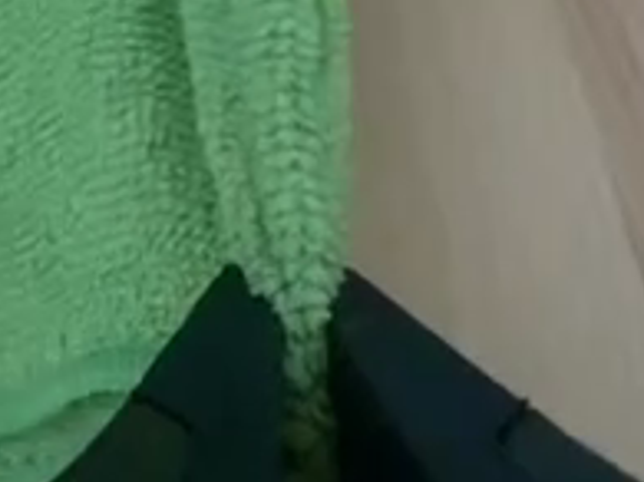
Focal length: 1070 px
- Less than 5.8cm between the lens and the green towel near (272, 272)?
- No.
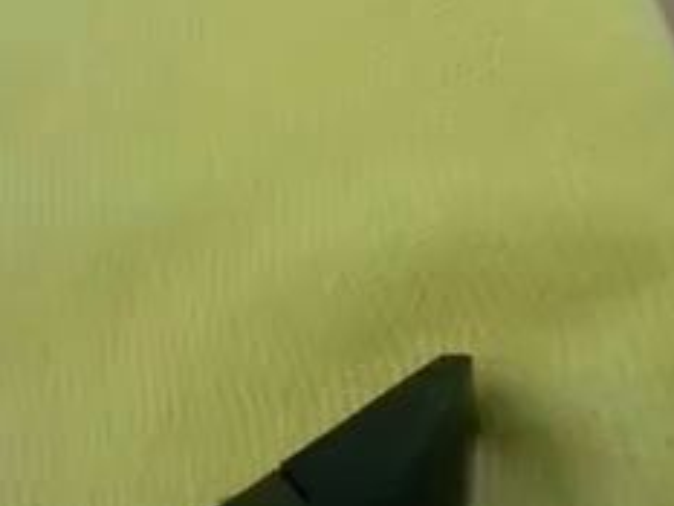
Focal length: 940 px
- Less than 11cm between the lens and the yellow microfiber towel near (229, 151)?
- No.
